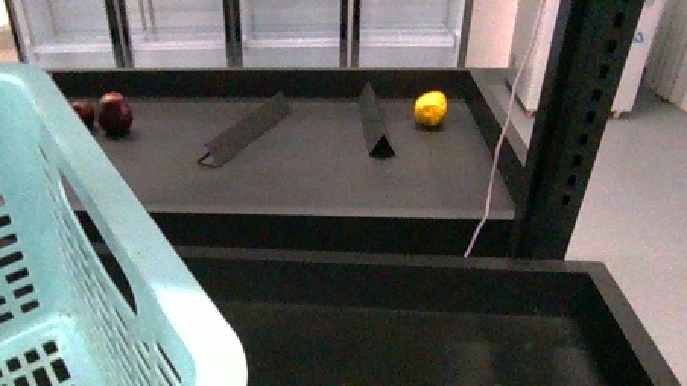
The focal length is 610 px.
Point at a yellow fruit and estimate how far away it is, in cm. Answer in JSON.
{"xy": [430, 107], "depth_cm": 131.3}
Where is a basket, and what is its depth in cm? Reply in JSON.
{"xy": [22, 362], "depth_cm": 43.9}
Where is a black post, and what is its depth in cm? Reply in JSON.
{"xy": [590, 73], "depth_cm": 63.9}
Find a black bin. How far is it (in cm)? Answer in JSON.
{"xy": [643, 345], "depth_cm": 61.8}
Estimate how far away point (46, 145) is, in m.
0.330
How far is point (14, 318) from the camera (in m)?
0.447
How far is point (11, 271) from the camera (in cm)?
42.4
